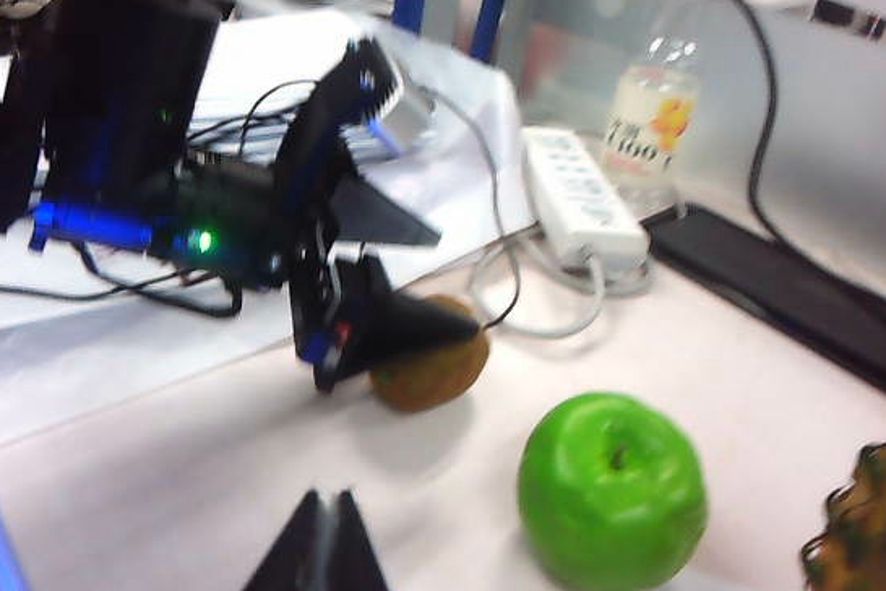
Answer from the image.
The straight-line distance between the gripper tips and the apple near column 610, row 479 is 23 centimetres.
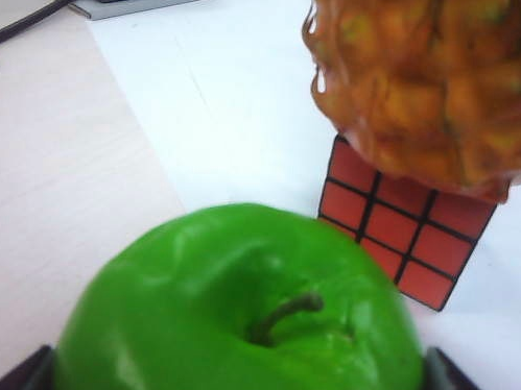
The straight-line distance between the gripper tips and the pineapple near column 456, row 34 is 8 centimetres.
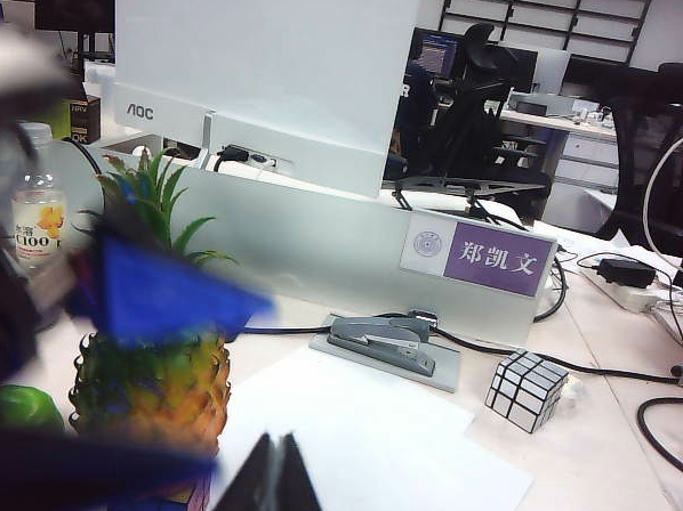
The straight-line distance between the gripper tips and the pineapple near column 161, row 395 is 24 centimetres.
